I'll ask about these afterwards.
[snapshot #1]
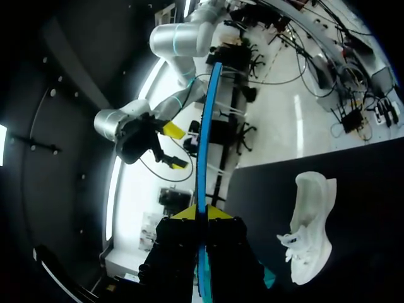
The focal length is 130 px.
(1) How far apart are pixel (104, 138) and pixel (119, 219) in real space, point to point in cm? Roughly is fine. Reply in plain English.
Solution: ~211 cm
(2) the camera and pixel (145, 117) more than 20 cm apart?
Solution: yes
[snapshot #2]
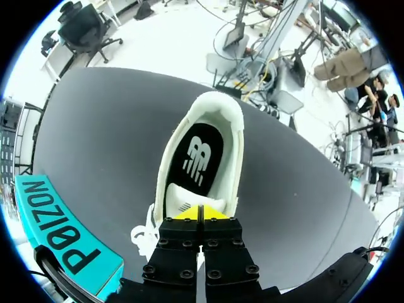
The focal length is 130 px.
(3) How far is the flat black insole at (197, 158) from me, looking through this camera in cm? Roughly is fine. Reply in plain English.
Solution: Estimated at 17 cm.
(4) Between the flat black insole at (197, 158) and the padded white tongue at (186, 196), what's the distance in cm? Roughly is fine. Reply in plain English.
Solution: Approximately 6 cm.
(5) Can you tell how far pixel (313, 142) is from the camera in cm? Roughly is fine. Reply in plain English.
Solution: Close to 100 cm.
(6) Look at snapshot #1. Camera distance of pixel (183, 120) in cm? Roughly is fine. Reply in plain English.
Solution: Roughly 333 cm from the viewpoint.
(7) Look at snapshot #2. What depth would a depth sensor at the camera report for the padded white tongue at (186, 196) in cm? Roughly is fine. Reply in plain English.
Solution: Somewhere near 12 cm.
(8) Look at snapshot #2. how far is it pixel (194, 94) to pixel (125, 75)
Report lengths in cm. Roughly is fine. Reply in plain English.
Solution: Around 18 cm, point to point.
